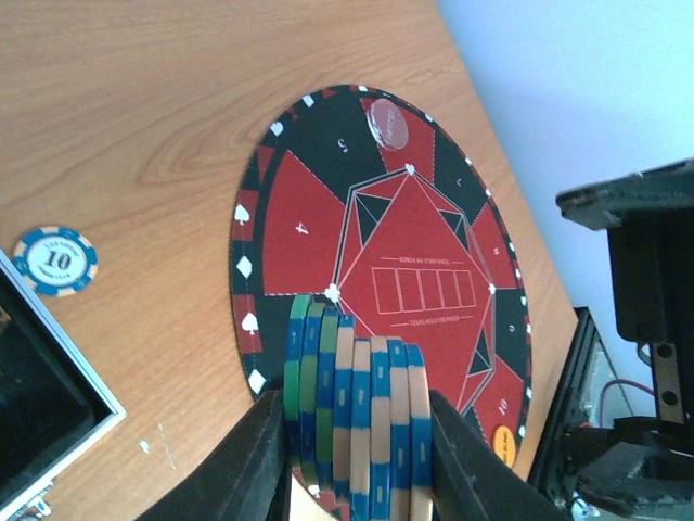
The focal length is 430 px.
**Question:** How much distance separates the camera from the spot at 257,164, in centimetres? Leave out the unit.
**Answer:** 35.0

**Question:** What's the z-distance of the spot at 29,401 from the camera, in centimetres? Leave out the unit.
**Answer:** 20.5

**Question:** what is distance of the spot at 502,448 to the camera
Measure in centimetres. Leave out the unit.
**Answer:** 49.6

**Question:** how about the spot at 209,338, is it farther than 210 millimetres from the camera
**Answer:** Yes.

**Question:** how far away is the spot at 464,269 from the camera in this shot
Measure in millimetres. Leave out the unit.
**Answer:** 535

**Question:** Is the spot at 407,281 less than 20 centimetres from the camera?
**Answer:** No.

